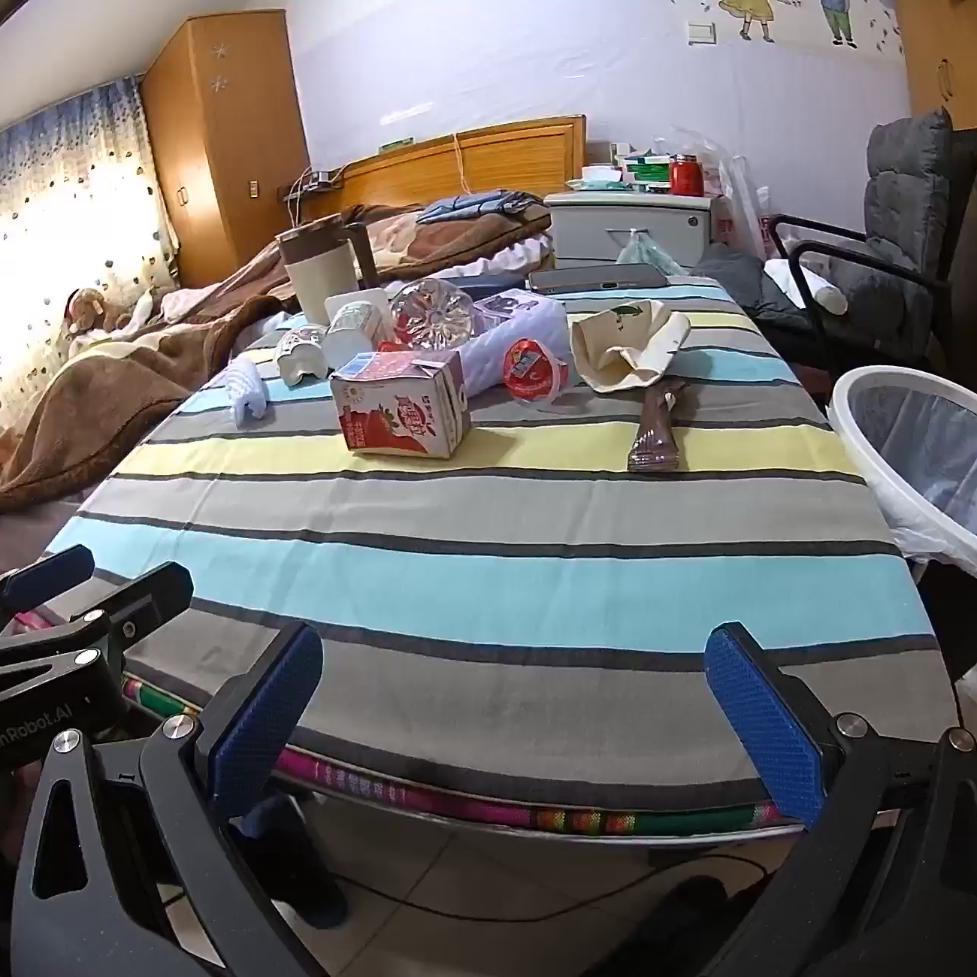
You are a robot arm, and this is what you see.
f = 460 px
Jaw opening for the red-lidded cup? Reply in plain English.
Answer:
For the red-lidded cup, the width is 41 mm.
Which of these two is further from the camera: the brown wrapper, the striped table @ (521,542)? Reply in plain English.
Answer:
Of the brown wrapper and the striped table, the one sitting further away is the brown wrapper.
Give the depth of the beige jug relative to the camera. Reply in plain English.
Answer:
The image puts the beige jug at a depth of 457 mm.
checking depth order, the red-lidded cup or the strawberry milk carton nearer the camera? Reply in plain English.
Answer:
Weighing the red-lidded cup against the strawberry milk carton for camera distance, the nearer is the strawberry milk carton.
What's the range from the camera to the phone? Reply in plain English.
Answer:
Judging by eye, the phone is 487 mm from the camera.
